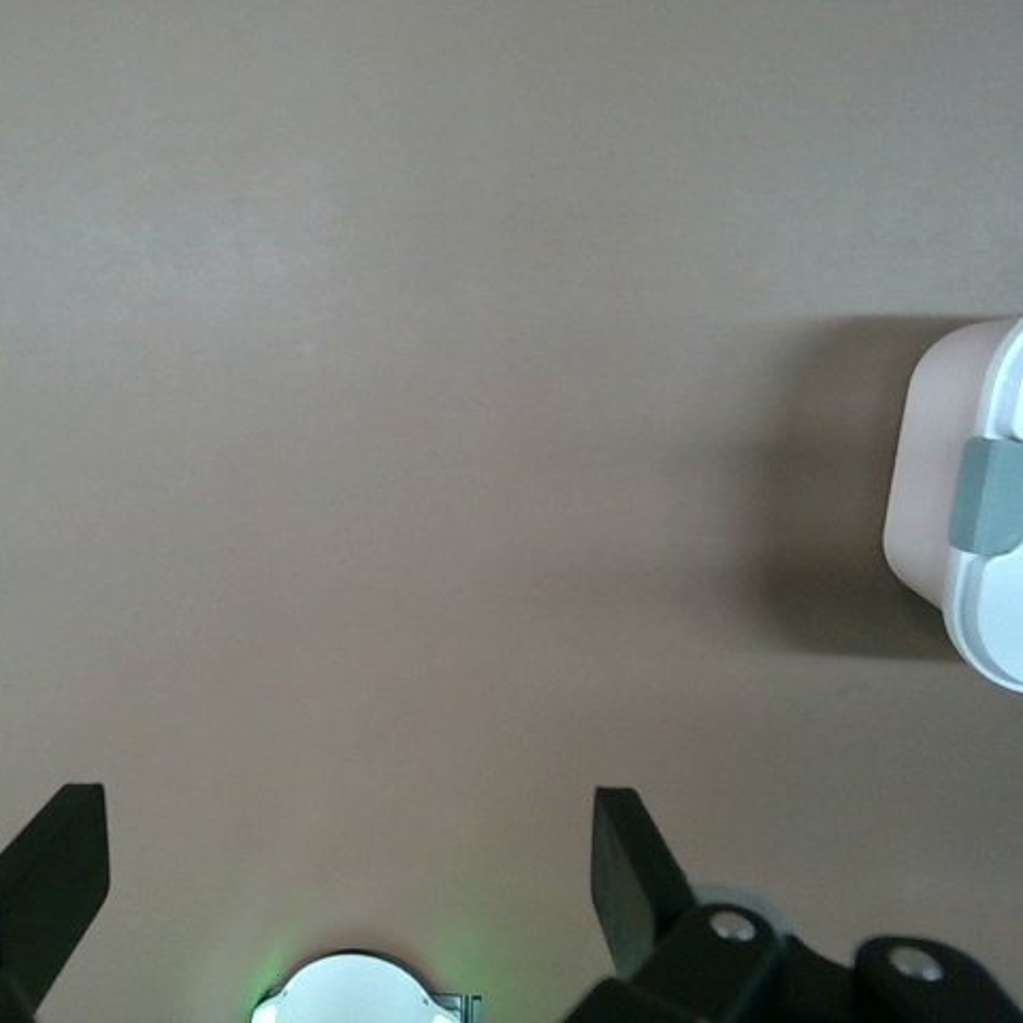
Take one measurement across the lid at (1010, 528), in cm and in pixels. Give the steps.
Actual span ≈ 20.3 cm
Opposite edges: (1010, 335), (1010, 687)
Span in pixels = 687 - 335 = 352 px
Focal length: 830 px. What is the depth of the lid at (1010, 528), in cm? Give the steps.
Distance = focal length × actual span / span in pixels = 830 × 20.3 / 352 = 47.9 cm
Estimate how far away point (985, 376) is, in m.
0.457
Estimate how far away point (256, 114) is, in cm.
57.9
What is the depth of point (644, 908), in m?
0.116
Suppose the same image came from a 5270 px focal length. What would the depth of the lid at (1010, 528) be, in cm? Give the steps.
Distance = focal length × actual span / span in pixels = 5270 × 20.3 / 352 = 303.9 cm
